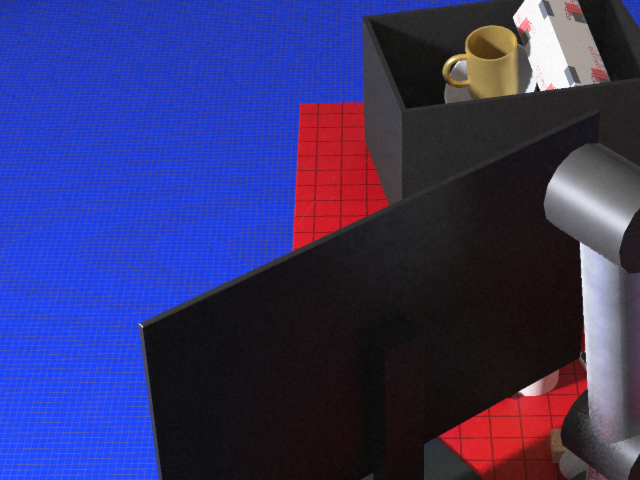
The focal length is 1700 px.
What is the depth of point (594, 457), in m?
1.882
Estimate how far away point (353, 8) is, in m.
4.737
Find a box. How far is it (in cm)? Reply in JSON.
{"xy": [559, 44], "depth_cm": 237.7}
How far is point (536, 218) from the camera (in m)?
1.909
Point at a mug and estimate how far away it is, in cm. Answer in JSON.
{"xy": [488, 63], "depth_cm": 240.8}
